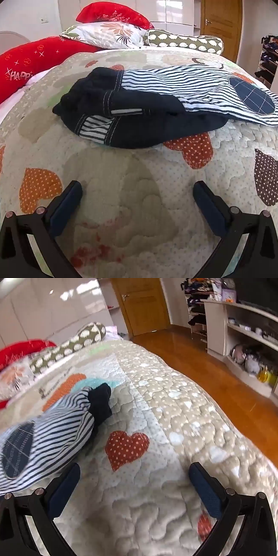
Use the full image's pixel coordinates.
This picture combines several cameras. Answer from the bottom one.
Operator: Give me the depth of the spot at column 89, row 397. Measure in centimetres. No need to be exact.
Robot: It's about 15 cm away.
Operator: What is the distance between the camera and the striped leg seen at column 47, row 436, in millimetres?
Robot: Roughly 121 mm.
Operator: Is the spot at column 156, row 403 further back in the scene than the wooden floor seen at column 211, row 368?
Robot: no
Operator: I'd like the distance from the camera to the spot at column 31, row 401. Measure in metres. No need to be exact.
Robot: Its depth is about 0.29 m.
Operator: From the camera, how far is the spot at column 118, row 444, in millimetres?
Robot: The spot at column 118, row 444 sits about 130 mm away.
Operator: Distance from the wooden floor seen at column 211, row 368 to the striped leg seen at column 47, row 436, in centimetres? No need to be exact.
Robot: Close to 134 cm.
